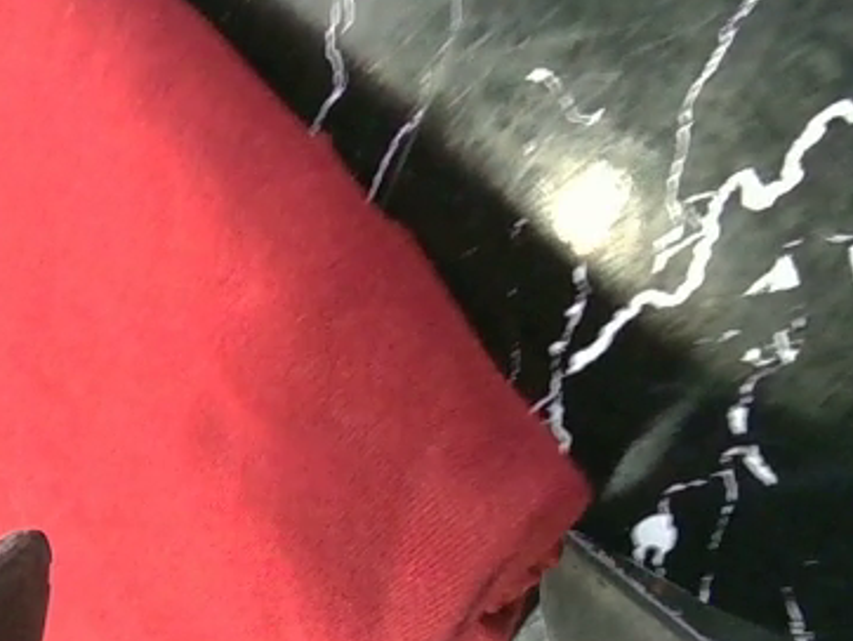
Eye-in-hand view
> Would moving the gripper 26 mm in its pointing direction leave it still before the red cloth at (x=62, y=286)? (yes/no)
yes
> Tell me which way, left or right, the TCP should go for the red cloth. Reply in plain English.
Left!
